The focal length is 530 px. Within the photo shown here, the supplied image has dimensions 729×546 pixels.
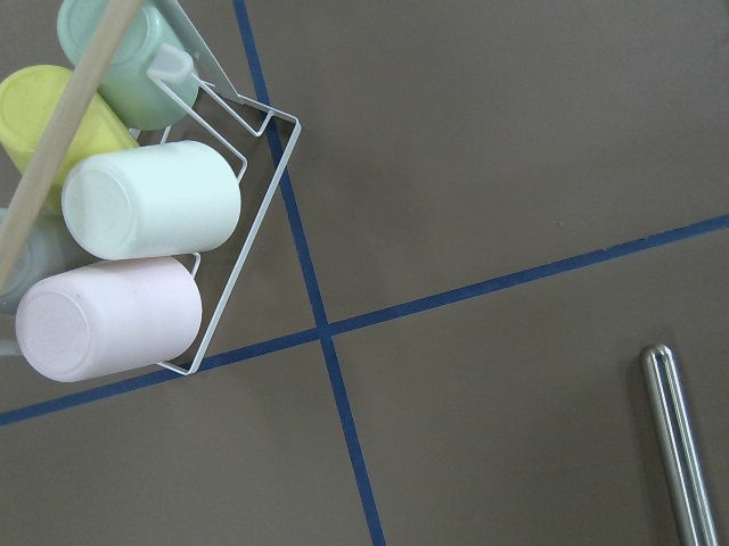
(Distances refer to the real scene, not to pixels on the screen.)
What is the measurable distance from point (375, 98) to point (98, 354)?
0.968ft

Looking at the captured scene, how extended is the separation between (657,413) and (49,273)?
1.387 ft

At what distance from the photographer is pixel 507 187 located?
43.3 cm

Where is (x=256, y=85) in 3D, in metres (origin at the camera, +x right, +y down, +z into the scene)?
(-0.093, -0.164, 0.455)

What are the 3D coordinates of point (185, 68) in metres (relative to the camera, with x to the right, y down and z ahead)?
(-0.099, -0.114, 0.291)

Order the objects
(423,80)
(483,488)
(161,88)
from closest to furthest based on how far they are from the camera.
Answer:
(161,88) → (483,488) → (423,80)

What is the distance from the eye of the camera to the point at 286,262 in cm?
43.8

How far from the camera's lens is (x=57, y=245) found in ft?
1.01

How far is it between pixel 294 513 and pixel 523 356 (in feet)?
0.72

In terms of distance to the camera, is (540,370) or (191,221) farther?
(540,370)

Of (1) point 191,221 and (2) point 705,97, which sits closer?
(1) point 191,221

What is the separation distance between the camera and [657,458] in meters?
0.40

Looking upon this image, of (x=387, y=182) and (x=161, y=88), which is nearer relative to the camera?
(x=161, y=88)

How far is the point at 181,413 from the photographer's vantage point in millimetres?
429

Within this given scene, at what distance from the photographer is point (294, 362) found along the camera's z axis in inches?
16.88

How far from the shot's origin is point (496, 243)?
42.9cm

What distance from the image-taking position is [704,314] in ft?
1.36

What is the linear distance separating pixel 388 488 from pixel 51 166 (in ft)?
1.05

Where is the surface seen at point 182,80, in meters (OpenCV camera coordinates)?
(-0.101, -0.109, 0.294)

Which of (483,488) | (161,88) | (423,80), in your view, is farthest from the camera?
(423,80)

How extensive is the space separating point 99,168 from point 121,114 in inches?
3.12

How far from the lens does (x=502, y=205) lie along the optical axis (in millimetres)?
432

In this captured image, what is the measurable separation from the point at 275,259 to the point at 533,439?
25.0cm
